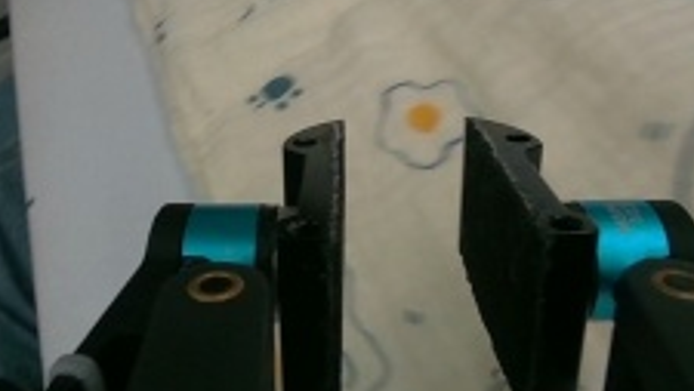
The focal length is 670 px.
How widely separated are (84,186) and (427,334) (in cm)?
12.2

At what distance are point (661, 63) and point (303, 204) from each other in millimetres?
129

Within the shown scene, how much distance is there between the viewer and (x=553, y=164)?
0.547ft

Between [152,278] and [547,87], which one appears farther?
[547,87]

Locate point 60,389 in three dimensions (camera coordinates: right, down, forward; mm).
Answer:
(-26, 17, 61)

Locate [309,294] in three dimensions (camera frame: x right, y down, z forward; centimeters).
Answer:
(-0.4, 1.2, 8.1)

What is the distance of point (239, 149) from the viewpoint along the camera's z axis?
0.657 ft

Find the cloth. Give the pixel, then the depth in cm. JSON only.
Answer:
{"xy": [547, 13], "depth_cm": 19.3}

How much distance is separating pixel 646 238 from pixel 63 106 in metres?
0.214

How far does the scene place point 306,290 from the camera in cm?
8.1

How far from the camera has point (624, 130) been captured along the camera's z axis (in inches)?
6.54

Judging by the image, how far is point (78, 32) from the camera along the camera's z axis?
0.260 m

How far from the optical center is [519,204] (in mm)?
82

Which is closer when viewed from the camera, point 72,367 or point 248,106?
point 72,367

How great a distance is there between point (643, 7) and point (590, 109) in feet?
0.125

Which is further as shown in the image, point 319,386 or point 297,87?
point 297,87

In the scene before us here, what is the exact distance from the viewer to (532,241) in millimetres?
78

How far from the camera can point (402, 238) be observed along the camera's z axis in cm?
16.8
